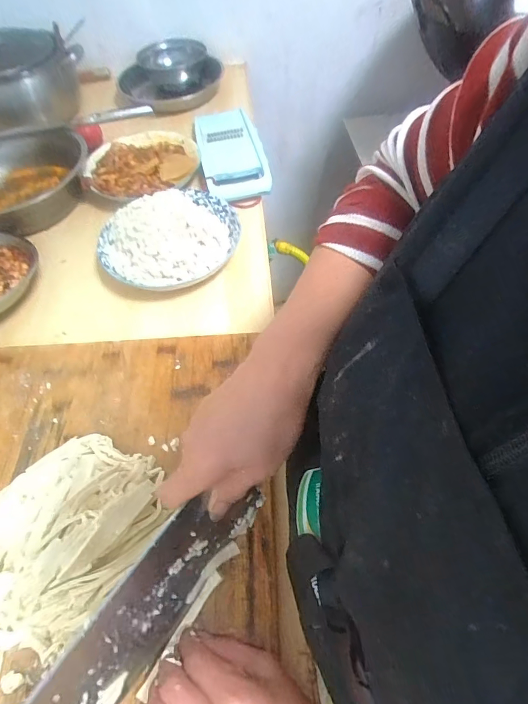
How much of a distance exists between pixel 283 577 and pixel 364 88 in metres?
1.064

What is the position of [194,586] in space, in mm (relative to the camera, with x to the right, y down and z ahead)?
(-55, 185, 329)

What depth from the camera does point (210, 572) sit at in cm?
33.8

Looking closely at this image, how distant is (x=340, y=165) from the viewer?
1191 millimetres

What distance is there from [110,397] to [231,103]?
0.799 metres

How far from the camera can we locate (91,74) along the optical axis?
106.5 cm

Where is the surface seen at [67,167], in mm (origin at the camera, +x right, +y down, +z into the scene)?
(-367, -344, 777)

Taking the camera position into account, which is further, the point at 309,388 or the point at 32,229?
the point at 32,229

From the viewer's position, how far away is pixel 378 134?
1.122m

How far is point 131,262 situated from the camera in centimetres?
56.8

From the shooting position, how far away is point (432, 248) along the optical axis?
0.197m

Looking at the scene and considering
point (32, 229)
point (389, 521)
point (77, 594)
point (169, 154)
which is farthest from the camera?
point (169, 154)

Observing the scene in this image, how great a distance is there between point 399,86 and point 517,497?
118.8cm

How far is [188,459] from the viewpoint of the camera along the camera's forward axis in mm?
269

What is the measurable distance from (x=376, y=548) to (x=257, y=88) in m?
1.041

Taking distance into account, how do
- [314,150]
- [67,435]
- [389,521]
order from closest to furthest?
1. [389,521]
2. [67,435]
3. [314,150]

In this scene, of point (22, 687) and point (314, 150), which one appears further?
point (314, 150)

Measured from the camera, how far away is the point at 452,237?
0.615ft

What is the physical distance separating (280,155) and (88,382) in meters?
0.910

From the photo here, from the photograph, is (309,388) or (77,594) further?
(77,594)

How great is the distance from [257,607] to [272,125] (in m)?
1.065

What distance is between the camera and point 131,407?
1.492 ft

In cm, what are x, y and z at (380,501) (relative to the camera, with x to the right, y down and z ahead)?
(5.2, 6.7, 18.7)
